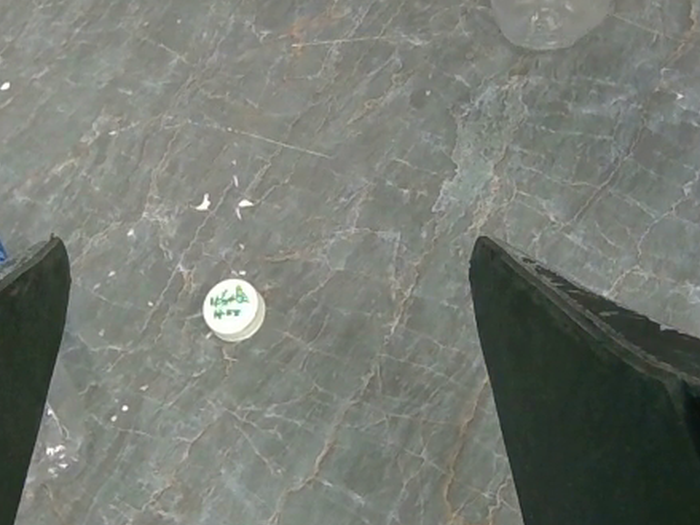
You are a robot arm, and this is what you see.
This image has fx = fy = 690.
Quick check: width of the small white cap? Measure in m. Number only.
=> 0.031
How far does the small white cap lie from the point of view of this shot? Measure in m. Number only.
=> 0.345
